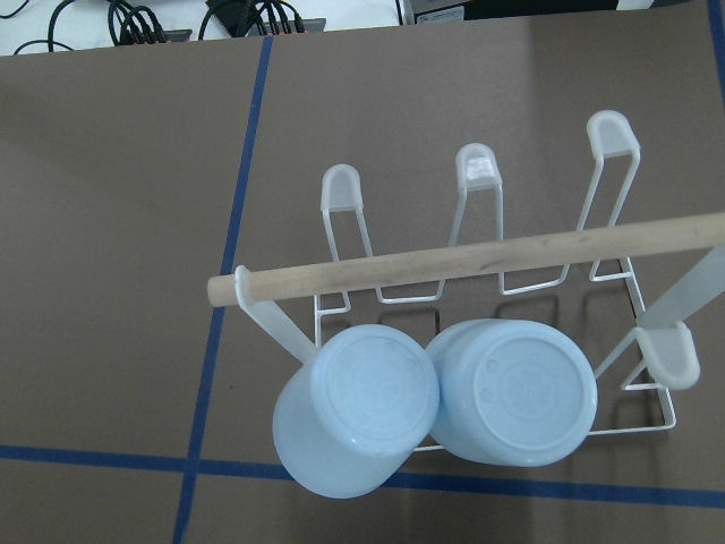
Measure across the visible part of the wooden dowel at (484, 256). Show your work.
True size ≈ 1.3 cm
Opposite edges: (483, 243), (487, 273)
Size in the image = √((487 - 483)² + (273 - 243)²) = 30 px
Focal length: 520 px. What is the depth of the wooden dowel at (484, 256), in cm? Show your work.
Depth = focal length · true size / size in the image = 520 · 1.3 / 30 = 22.5 cm
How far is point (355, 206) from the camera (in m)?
0.25
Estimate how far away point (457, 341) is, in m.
0.23
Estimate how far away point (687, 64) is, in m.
0.43
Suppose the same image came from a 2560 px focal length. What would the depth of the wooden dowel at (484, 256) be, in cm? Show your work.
Depth = focal length · true size / size in the image = 2560 · 1.3 / 30 = 110.9 cm
